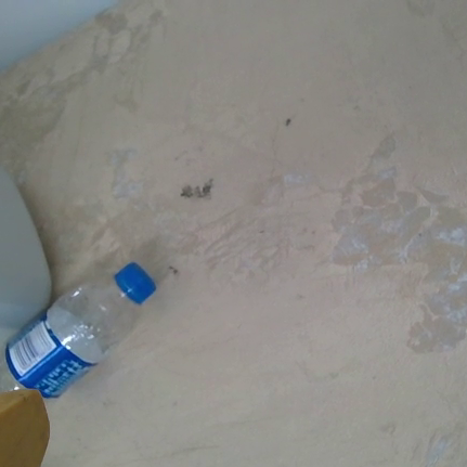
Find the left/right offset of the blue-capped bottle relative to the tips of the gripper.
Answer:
146 millimetres left
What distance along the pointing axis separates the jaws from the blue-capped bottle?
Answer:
170 millimetres
